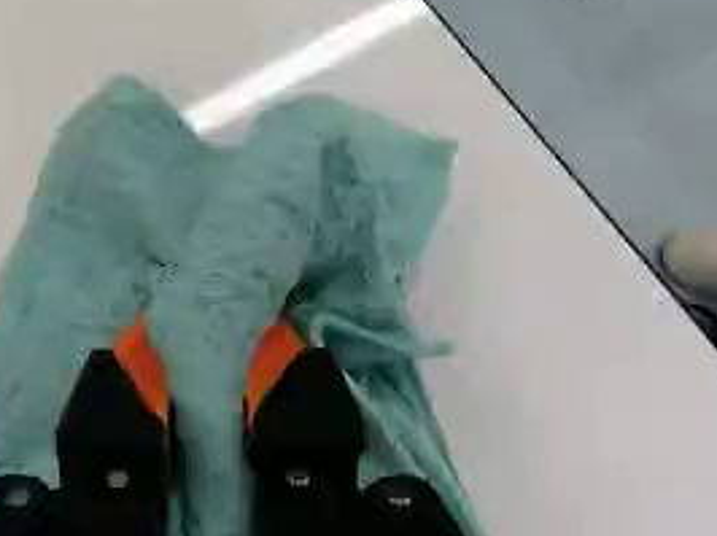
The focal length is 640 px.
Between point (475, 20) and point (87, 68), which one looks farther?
point (475, 20)

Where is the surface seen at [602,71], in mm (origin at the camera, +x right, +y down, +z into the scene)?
(411, -348, 1236)

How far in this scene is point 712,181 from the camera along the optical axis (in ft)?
4.02

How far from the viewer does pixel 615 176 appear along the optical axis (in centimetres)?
119.6

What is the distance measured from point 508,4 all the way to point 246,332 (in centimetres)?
123.9

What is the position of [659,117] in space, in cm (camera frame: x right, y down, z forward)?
(49.5, -26.3, 123.5)

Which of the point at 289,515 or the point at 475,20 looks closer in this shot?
the point at 289,515

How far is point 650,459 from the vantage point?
249mm

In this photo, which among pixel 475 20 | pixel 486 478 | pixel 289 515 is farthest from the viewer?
pixel 475 20

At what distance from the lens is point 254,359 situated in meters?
0.14

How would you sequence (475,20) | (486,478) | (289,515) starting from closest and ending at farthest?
(289,515) → (486,478) → (475,20)

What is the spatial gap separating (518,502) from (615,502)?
32 millimetres

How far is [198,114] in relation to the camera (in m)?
0.24

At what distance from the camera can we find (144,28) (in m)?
0.25

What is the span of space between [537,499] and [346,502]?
12.1cm

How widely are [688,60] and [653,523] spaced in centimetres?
121.7

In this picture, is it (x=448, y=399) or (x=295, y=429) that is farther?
(x=448, y=399)

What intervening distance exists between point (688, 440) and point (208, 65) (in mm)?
216

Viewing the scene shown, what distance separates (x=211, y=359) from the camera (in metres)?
0.13

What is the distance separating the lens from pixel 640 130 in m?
1.22

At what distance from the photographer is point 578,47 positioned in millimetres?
1240

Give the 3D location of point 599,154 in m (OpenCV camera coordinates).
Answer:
(0.390, -0.195, 1.199)

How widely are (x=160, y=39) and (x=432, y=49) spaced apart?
0.11 m
